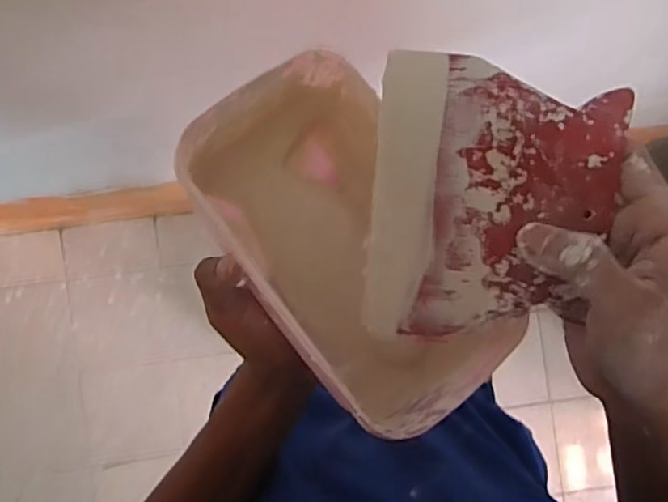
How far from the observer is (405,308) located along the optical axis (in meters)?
0.272

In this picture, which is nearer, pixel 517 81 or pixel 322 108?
pixel 517 81

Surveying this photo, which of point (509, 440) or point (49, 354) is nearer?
point (509, 440)

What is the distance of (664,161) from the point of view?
5.259ft

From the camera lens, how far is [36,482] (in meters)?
1.811

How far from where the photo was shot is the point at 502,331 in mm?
312

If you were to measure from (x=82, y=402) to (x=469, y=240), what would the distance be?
186.0 centimetres

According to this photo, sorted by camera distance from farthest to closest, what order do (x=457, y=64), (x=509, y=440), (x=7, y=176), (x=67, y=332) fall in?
(x=67, y=332), (x=7, y=176), (x=509, y=440), (x=457, y=64)

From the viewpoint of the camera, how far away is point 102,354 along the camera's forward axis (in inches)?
72.81

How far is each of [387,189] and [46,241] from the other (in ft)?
5.824

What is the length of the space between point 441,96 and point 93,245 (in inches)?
68.34

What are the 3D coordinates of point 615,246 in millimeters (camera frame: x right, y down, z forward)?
(128, -2, 265)

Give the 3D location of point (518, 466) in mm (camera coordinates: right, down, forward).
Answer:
(140, 163, 443)

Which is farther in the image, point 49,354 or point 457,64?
point 49,354

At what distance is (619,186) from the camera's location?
0.262 meters

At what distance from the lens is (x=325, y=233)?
1.111 feet

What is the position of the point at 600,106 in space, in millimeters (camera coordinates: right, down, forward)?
(114, -62, 250)

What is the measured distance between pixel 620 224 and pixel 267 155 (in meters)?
0.195

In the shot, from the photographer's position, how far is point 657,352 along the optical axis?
0.228 metres

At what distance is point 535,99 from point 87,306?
1.788 m

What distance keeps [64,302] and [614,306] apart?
183.3 cm

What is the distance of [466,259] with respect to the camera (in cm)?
26.8

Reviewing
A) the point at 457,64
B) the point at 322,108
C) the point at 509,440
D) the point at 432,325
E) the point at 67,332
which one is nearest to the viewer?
the point at 457,64
